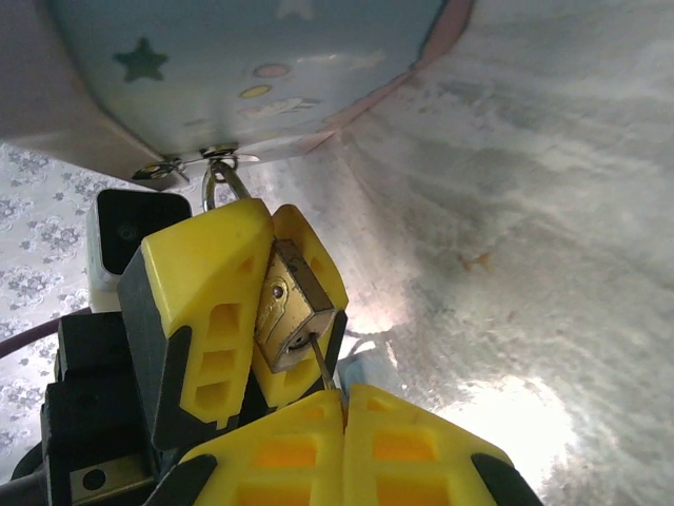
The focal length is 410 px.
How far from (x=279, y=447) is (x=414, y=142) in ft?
0.23

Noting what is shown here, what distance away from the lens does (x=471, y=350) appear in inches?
3.81

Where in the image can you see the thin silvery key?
(320,367)

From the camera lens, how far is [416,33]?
6.6 cm

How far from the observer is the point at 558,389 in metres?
0.07

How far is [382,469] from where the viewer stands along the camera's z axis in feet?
0.20

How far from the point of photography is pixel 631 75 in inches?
1.77

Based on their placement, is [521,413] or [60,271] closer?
[521,413]

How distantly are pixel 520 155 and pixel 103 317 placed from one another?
5.74 inches

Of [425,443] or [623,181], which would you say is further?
[425,443]

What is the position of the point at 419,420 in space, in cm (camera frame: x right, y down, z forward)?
(1.5, 3.0, 7.5)

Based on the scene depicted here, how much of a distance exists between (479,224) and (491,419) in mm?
48

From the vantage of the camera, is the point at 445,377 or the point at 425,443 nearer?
the point at 425,443

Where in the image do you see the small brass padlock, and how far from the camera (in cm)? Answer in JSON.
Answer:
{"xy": [286, 304], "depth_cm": 9.8}

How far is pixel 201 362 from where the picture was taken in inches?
3.83

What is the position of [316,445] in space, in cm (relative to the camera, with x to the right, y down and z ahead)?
(-0.4, 3.2, 6.8)

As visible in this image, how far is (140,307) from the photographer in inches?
4.11

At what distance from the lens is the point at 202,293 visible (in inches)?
3.60

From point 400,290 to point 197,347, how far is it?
2.55 inches
